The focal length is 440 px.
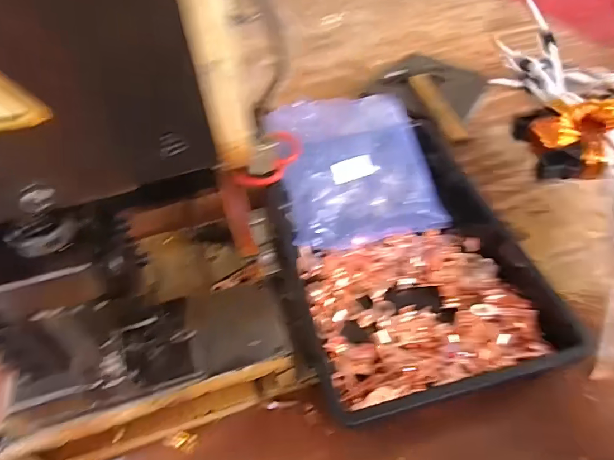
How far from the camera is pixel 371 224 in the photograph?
54.2cm

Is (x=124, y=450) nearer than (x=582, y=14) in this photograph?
Yes

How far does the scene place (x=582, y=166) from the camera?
0.495 metres

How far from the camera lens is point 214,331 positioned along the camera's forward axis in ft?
1.293

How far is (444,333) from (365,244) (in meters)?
0.146

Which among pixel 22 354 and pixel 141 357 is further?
pixel 141 357

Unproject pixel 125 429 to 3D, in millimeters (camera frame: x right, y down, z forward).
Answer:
(-167, 185, 410)

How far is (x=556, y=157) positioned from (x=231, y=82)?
1.498 feet

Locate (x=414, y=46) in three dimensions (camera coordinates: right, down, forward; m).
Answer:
(0.218, -0.372, 0.882)

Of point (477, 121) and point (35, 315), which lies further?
point (477, 121)

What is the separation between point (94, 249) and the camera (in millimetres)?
269

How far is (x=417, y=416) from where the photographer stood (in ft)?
1.351

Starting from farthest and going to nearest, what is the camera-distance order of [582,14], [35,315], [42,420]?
[582,14]
[42,420]
[35,315]

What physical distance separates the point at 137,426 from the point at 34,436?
3.40 inches

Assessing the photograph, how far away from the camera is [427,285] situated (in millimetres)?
499

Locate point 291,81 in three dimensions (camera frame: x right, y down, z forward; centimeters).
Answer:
(-2.7, -26.8, 79.2)

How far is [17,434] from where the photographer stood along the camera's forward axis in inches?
13.72

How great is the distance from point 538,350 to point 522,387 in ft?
0.152

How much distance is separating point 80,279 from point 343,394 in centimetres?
26.2

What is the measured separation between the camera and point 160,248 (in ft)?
1.753

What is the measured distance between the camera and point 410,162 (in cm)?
54.9

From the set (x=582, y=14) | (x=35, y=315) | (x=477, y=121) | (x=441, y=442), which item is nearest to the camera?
(x=35, y=315)

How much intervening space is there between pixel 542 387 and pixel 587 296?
128 millimetres
